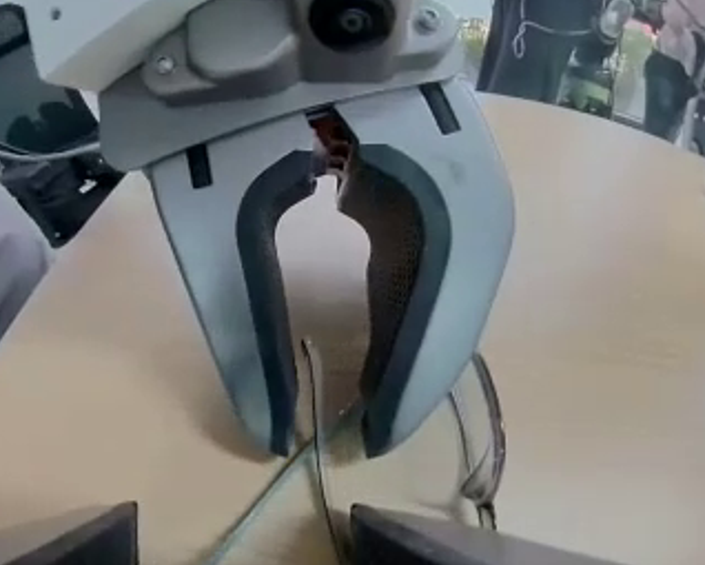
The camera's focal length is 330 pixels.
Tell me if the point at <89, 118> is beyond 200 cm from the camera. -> nope
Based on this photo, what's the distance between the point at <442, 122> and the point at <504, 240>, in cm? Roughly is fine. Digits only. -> 5
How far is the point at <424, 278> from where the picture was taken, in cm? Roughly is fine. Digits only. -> 12
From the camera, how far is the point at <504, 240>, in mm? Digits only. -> 124
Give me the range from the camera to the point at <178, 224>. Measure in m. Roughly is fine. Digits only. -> 0.11
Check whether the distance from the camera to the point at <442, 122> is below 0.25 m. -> yep
